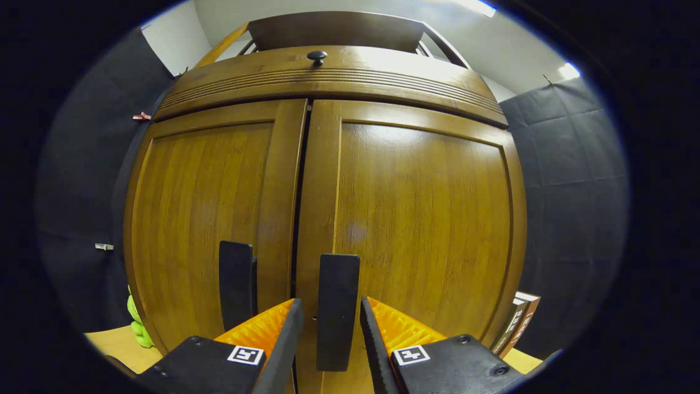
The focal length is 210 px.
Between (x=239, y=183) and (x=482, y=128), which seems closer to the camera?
(x=239, y=183)

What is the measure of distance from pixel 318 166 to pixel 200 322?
24.7 cm

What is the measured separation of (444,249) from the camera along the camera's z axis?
0.17 m

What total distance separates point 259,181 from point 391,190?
0.12 metres

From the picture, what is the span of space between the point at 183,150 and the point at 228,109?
79 millimetres

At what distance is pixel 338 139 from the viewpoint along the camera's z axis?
0.19m

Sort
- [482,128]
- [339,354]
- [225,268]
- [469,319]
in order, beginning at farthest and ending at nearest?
1. [482,128]
2. [469,319]
3. [225,268]
4. [339,354]

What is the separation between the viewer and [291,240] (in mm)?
168

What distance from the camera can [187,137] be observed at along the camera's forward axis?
0.18 metres

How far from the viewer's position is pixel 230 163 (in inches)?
6.97

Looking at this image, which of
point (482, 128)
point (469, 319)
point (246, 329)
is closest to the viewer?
point (246, 329)

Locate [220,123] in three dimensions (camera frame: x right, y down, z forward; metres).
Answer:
(-0.146, -0.100, 0.184)

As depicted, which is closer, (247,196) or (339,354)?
(339,354)

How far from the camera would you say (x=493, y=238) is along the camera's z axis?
6.96 inches

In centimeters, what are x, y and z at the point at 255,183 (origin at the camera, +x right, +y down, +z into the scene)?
(-8.9, -1.6, 17.6)

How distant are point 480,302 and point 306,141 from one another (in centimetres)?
27.7

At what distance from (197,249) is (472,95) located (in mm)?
412

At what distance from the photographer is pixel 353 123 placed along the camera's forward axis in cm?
19.1

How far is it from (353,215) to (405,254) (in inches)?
2.50

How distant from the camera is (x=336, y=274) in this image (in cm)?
11.9

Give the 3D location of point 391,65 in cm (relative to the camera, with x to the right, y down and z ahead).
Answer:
(6.4, -20.9, 22.0)

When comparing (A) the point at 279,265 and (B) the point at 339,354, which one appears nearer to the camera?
(B) the point at 339,354

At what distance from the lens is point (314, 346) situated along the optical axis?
0.425 ft
